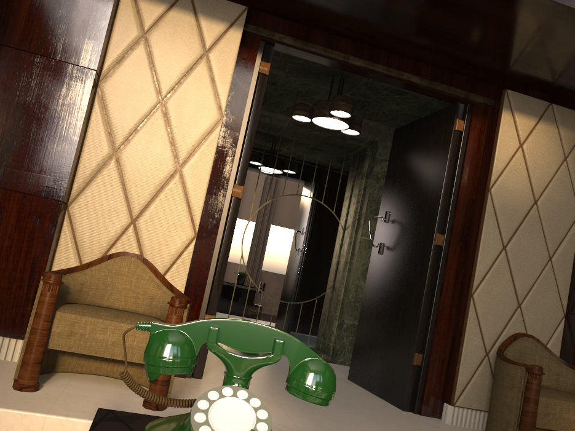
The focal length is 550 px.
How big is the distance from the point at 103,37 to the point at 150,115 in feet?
1.31

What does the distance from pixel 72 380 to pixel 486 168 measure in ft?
7.75

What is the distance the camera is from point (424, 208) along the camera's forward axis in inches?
128

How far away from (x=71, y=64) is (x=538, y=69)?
2.34 meters

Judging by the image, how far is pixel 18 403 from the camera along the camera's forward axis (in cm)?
178

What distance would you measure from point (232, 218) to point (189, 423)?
2.38 metres

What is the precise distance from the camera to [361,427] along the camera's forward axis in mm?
2398

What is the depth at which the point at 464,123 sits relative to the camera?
3154 millimetres

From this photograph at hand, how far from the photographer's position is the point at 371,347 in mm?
3477

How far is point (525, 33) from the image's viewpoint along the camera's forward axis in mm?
2566

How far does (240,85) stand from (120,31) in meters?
0.63

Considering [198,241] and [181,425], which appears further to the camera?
[198,241]

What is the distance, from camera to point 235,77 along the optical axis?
2842 mm

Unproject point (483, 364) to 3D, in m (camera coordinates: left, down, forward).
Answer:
(-1.05, 0.80, 2.90)

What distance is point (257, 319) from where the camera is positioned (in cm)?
457

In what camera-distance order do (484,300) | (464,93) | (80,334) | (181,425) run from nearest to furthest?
(181,425)
(80,334)
(484,300)
(464,93)

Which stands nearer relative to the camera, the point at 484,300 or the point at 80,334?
the point at 80,334

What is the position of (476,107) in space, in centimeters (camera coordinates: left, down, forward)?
(-110, -63, 315)

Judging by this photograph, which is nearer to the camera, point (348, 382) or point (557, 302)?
point (557, 302)

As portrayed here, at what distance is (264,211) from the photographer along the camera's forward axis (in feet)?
15.2

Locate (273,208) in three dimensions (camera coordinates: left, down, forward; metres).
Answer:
(0.12, -0.06, 4.67)

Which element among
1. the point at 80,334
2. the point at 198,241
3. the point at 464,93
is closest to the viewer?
the point at 80,334

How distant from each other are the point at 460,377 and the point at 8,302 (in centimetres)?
222
